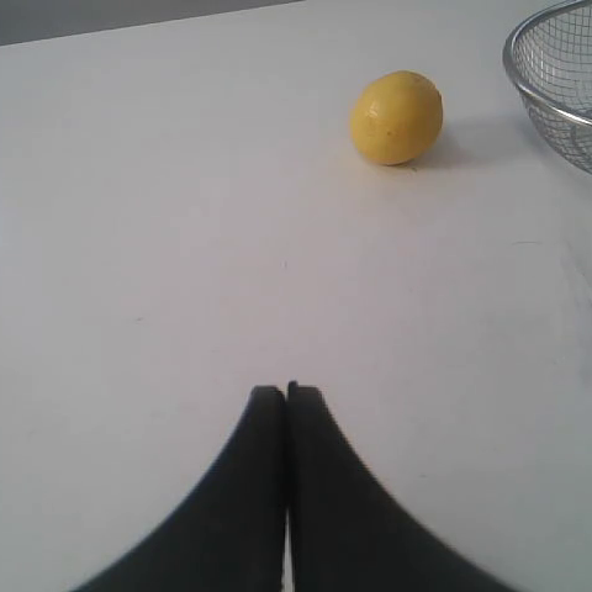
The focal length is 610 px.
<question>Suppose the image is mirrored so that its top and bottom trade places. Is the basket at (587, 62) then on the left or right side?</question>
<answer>right</answer>
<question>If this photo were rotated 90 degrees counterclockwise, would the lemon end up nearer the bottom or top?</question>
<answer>top</answer>
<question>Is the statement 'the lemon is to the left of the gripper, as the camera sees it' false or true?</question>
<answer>false</answer>
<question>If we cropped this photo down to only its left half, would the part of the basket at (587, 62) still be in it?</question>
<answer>no</answer>
